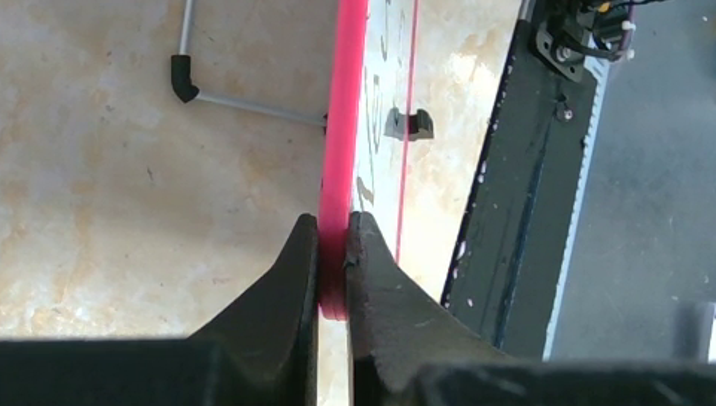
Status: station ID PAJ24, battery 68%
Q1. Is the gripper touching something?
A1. Yes, it is.

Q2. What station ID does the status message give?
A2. PAJ24

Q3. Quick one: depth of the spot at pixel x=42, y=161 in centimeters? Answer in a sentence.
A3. From the lens, the spot at pixel x=42, y=161 is about 30.0 cm away.

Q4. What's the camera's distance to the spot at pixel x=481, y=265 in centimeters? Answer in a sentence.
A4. The photo places the spot at pixel x=481, y=265 at a depth of 49.5 cm.

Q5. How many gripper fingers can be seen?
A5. Two gripper fingers can be seen.

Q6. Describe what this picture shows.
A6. A dark two-fingered gripper holds a bright pink bar above a mottled beige surface, with a thin grey tube on the left and a dark rail on the right.

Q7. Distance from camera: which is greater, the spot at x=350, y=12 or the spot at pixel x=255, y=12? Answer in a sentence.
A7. In terms of distance to the camera, between the spot at x=350, y=12 and the spot at pixel x=255, y=12 the larger belongs to the spot at pixel x=255, y=12.

